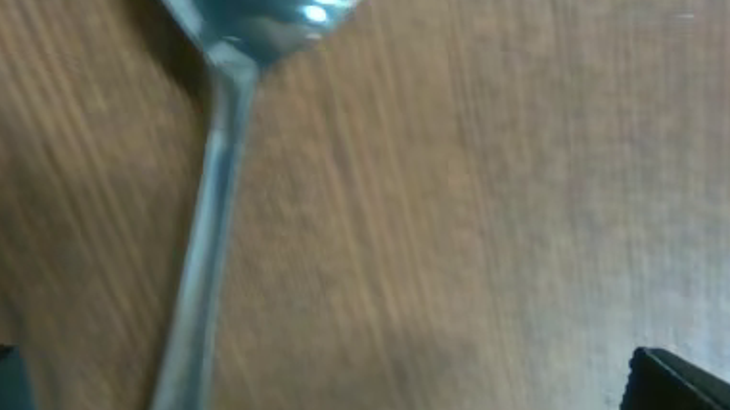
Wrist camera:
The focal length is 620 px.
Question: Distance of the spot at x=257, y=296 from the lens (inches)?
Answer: 5.2 in

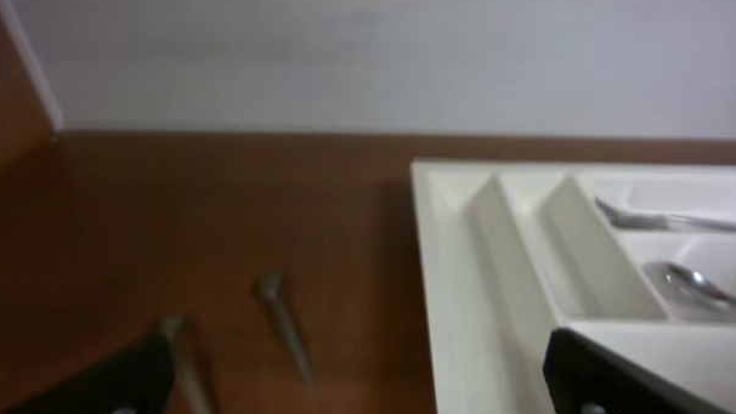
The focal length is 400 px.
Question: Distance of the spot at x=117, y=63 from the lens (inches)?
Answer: 22.5 in

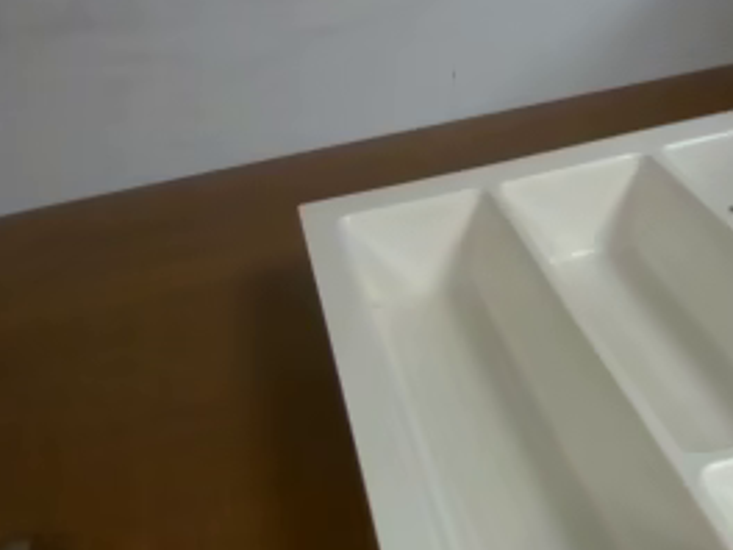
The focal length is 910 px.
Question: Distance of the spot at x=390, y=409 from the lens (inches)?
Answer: 12.2 in

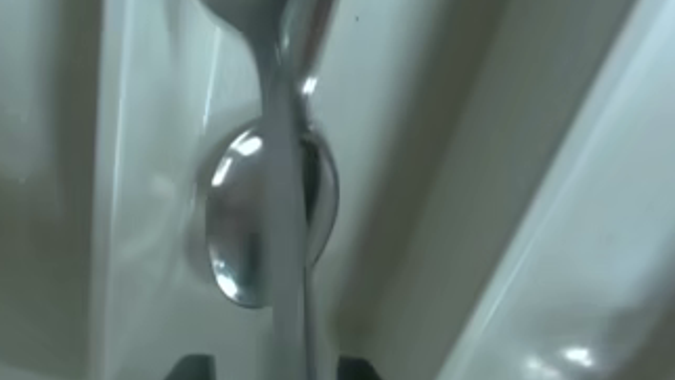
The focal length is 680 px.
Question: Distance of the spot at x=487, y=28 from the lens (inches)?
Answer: 7.2 in

